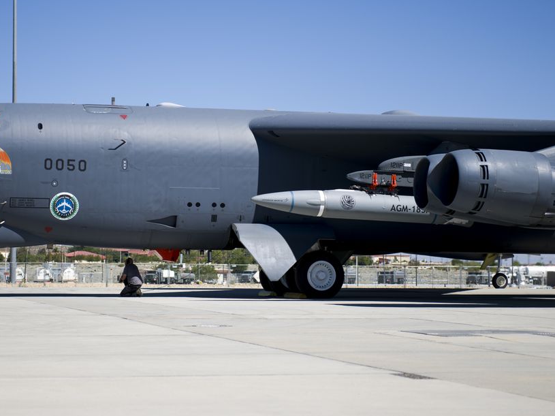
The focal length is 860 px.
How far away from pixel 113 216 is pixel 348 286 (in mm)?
28103

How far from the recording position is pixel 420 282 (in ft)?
209

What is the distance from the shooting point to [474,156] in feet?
56.7

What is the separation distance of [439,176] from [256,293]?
896 centimetres

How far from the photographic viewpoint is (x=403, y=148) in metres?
21.8

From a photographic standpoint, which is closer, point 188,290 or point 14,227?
point 14,227

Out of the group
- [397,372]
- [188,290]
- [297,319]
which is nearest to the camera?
[397,372]

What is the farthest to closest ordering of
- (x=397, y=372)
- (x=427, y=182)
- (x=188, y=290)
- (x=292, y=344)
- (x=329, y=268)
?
1. (x=188, y=290)
2. (x=329, y=268)
3. (x=427, y=182)
4. (x=292, y=344)
5. (x=397, y=372)

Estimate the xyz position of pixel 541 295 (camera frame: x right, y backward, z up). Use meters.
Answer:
(8.38, -27.84, -2.77)

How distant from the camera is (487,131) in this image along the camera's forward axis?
20.9 m

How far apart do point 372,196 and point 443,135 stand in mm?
2343

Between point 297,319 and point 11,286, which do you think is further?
point 11,286

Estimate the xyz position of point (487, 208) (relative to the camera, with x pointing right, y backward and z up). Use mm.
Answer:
(4168, -17370, -13)

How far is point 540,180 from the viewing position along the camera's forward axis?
57.0ft

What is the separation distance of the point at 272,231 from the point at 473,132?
5.40m

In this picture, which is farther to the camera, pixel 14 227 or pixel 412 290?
pixel 412 290

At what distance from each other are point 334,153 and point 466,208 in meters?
5.10

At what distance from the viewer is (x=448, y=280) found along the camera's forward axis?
63.0 meters

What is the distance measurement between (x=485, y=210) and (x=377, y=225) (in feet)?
16.6

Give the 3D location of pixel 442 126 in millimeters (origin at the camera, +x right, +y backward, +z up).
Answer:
(3949, -20789, 1954)

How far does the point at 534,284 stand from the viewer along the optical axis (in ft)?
214

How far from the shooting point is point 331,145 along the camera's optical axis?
21.6 m

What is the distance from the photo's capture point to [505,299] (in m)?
22.7
